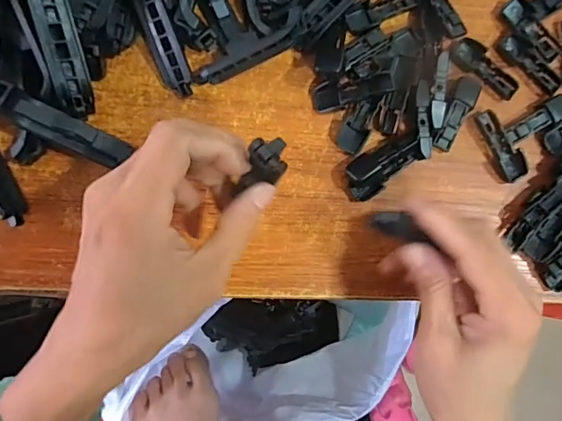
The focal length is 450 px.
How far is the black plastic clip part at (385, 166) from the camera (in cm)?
28.6
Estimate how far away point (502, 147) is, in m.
0.300
